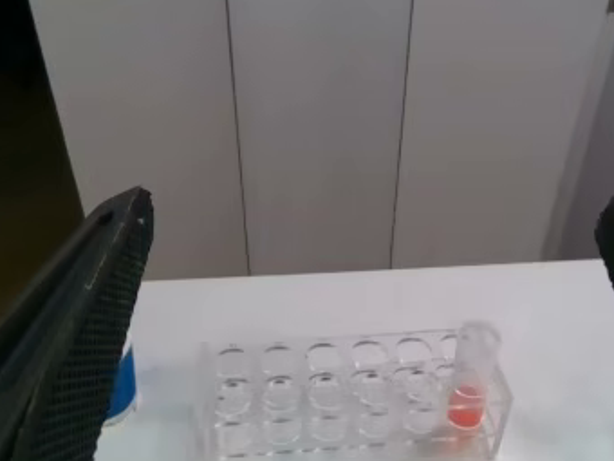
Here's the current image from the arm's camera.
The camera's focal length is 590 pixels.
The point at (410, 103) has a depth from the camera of 1.37 metres.
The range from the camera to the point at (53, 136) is 2.74 metres.
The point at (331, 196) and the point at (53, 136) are 1.78 metres apart.
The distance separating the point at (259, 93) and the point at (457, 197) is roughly 0.54 metres.
